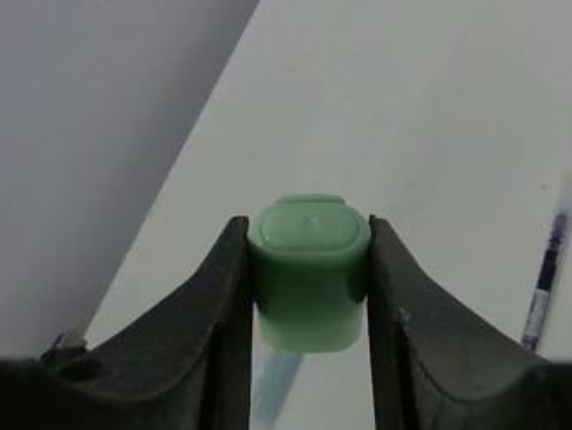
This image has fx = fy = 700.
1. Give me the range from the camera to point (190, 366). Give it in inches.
~3.1 in
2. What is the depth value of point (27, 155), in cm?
~74.5 cm
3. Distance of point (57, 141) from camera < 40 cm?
no
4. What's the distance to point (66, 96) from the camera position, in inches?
~29.7 in
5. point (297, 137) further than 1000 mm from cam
no
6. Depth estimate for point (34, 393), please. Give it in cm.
~4.1 cm
